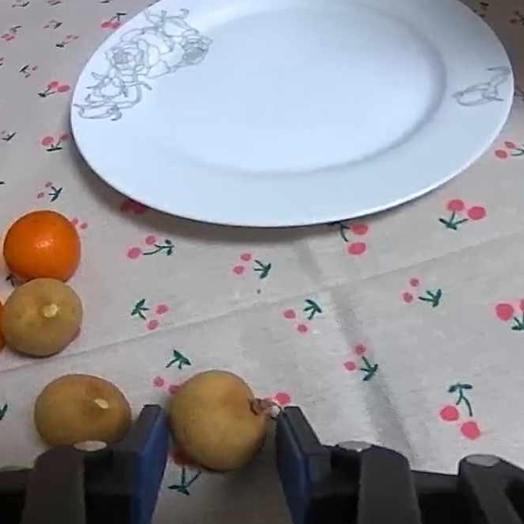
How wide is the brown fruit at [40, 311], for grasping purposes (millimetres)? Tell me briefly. The true width of the brown fruit at [40, 311] is 28 mm.
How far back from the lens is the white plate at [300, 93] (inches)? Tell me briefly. The white plate at [300, 93] lies at roughly 10 in from the camera.
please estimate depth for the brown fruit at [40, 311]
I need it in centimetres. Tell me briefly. Seen from the camera, the brown fruit at [40, 311] lies at a depth of 19 cm.
